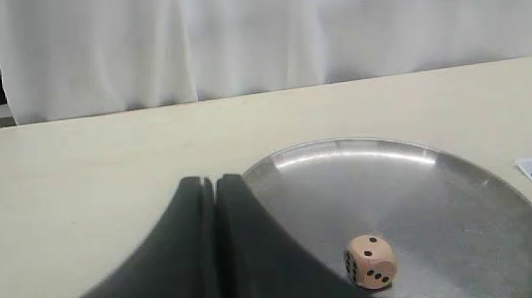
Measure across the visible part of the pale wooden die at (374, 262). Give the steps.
Actual size ≈ 3.6 cm
Endpoints: (345, 262), (396, 262)
Size in the image = 396 - 345 = 51 px
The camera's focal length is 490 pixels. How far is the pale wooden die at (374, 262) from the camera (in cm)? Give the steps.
Depth = focal length · actual size / size in the image = 490 · 3.6 / 51 = 34.6 cm
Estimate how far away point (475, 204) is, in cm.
44.4
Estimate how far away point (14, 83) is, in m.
0.65
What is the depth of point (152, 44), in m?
0.65
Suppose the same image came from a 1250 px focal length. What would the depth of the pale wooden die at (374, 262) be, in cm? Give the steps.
Depth = focal length · actual size / size in the image = 1250 · 3.6 / 51 = 88.2 cm
